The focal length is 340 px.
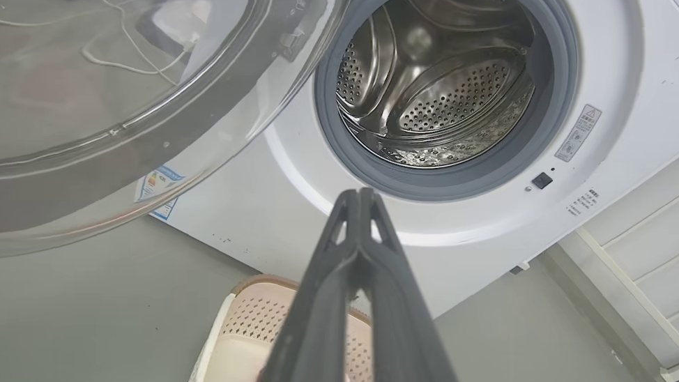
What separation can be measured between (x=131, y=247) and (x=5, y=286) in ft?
0.54

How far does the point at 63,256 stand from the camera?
0.54 m

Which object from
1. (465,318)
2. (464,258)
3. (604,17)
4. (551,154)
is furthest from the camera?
(465,318)

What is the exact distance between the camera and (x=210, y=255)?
0.68 metres

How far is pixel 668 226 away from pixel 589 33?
1.67 metres

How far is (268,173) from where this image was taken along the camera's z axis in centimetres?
53.9

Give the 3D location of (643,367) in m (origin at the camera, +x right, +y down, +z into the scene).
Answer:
(1.405, 0.827, 1.454)

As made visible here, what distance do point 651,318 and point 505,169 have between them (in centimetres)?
179.2

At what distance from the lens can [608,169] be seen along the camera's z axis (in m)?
0.46

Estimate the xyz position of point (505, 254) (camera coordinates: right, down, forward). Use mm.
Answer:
(284, 108, 568)

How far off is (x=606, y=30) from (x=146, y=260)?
754mm

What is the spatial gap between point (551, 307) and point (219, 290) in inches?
53.06

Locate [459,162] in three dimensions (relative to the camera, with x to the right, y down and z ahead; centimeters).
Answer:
(19.7, -4.6, 54.8)

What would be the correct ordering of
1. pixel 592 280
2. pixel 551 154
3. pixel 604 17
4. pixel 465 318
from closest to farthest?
pixel 604 17
pixel 551 154
pixel 465 318
pixel 592 280

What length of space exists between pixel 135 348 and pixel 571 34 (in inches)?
28.27

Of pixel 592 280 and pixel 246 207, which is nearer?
pixel 246 207

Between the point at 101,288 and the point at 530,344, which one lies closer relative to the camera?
the point at 101,288

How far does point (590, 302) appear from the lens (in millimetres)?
1639

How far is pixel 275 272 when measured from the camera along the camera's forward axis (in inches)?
26.36

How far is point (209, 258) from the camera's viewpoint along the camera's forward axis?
0.67 metres

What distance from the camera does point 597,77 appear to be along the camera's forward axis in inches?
15.88

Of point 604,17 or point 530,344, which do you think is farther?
point 530,344

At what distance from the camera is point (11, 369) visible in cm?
42.4
